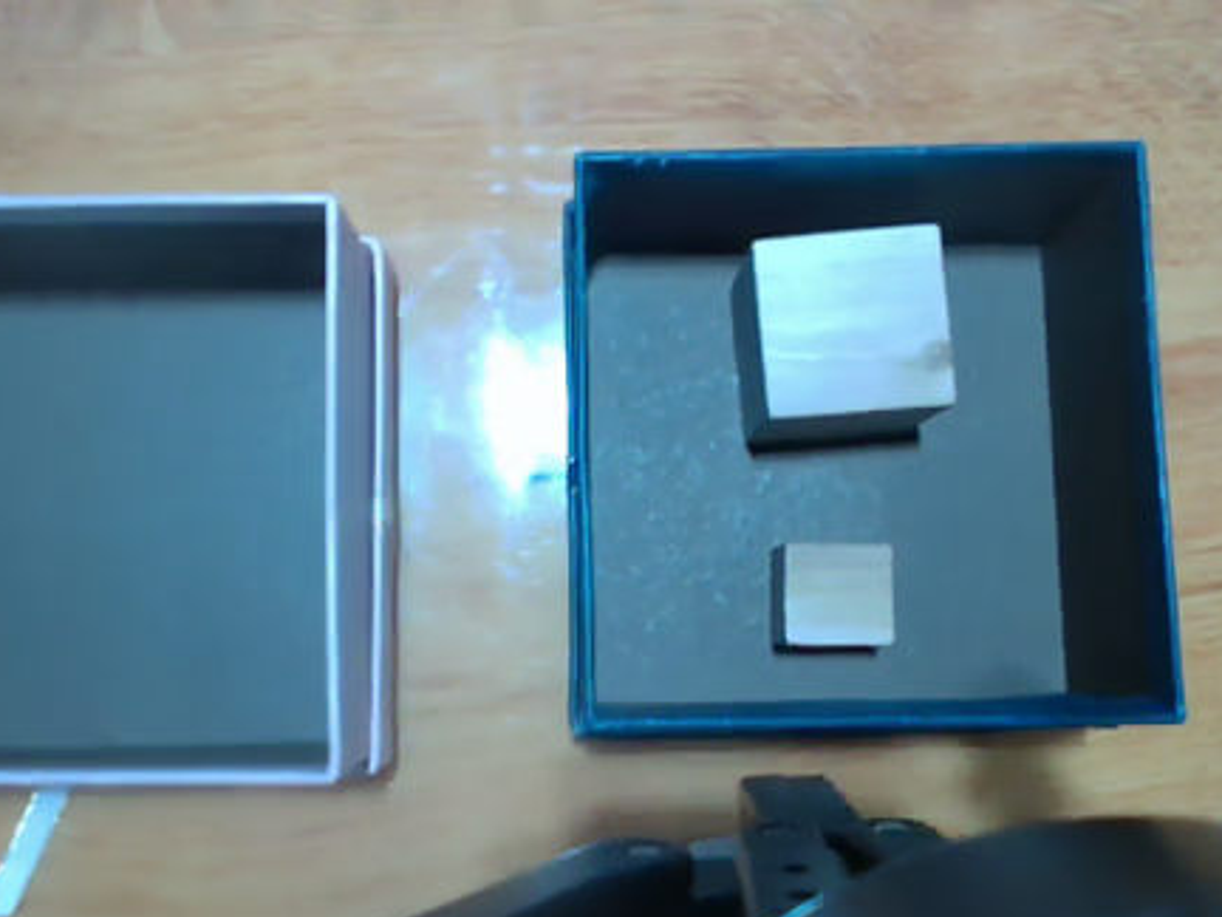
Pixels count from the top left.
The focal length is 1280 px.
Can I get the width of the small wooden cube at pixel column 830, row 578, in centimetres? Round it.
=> About 3 cm
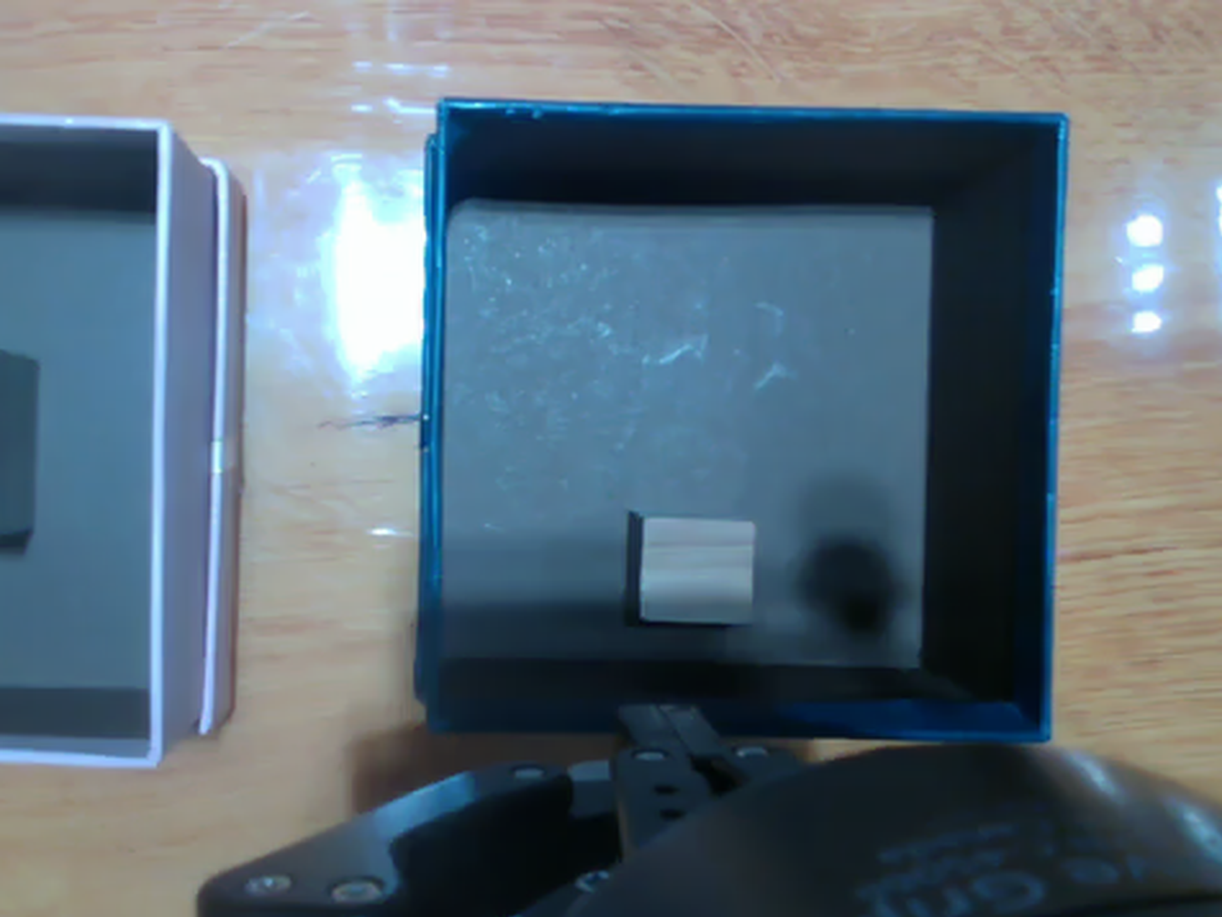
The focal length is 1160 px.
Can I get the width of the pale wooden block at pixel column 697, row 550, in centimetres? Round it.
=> About 3 cm
